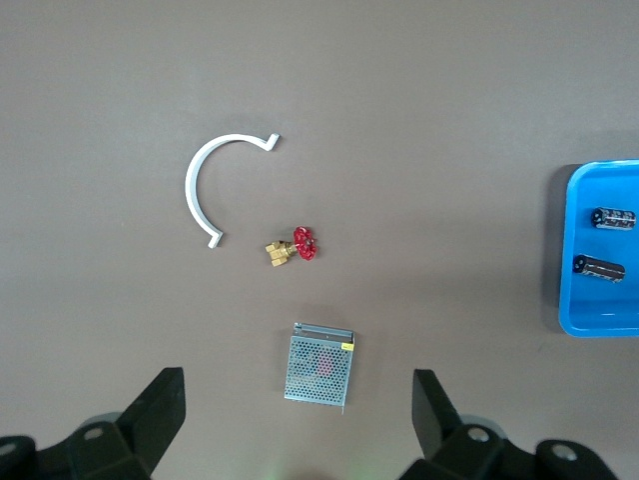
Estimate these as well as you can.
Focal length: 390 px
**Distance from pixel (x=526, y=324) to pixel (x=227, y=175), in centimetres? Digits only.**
53.2

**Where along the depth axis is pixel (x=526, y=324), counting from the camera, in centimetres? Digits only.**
62.0

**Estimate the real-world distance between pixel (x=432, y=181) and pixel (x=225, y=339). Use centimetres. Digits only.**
42.2

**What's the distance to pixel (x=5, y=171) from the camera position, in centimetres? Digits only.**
61.3

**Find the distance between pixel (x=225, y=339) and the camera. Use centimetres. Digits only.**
64.9

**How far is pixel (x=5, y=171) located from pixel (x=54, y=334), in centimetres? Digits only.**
27.9

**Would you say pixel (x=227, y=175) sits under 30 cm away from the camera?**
no

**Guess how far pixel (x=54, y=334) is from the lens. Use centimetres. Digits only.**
66.1

